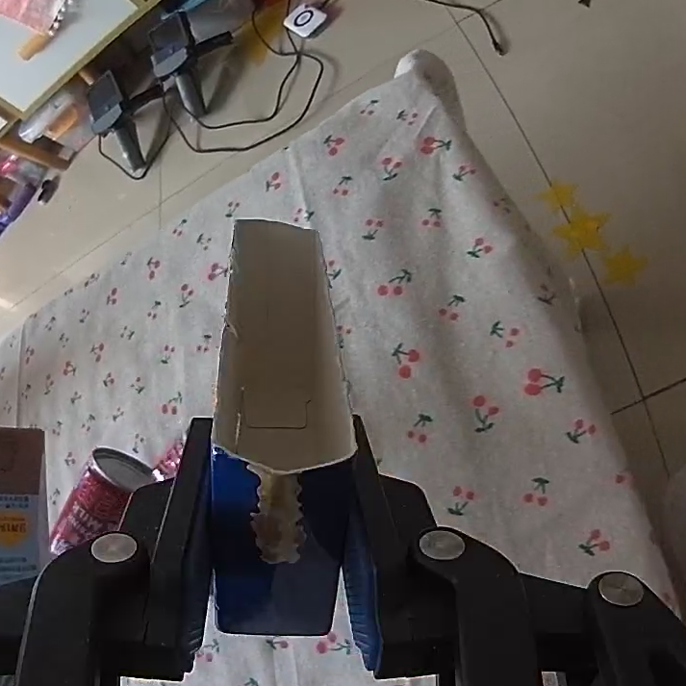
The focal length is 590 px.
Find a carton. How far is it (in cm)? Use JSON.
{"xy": [281, 456], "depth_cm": 8.7}
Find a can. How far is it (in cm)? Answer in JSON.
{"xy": [93, 508], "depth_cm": 29.6}
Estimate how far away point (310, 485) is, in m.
0.088
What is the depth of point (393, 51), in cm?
83.0
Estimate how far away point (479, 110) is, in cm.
69.4
